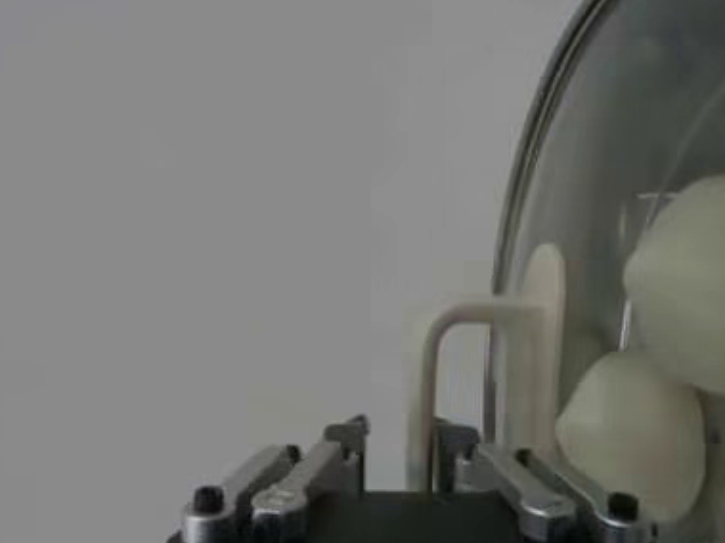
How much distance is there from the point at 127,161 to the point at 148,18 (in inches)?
4.48

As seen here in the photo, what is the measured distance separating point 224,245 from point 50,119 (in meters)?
0.169

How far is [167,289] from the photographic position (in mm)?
503

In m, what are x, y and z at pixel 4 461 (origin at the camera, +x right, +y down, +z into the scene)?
(-0.282, 0.150, 0.496)

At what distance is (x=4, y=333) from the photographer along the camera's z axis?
0.501 meters

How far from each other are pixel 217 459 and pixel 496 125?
0.348m

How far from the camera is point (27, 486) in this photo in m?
0.495

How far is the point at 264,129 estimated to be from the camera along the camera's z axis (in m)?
0.503

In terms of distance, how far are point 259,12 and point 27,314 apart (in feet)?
0.989

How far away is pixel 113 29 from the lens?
49.9 centimetres

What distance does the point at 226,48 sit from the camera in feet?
1.641

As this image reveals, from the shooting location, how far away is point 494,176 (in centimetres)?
50.8

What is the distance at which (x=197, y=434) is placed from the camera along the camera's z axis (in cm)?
49.9

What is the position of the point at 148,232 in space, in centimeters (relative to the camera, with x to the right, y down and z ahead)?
(-17.0, -3.1, 50.4)

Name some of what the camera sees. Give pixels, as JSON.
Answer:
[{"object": "cream handle", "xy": [425, 383]}]
